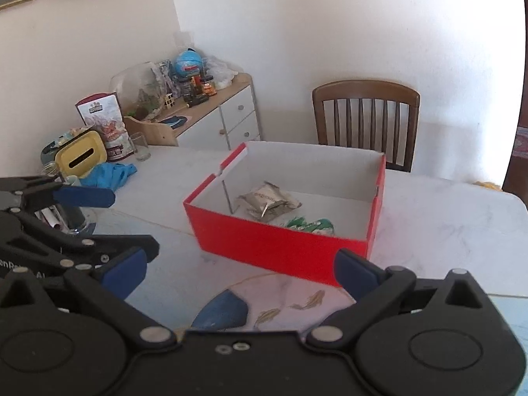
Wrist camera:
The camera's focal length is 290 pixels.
- Would the blue cloth at x=112, y=176 be on the left or right hand side of a person looking over the camera's shoulder?
= left
- Is a rightward sweep from the image centre the one that risks meeting the blue cloth at x=112, y=176?
= no
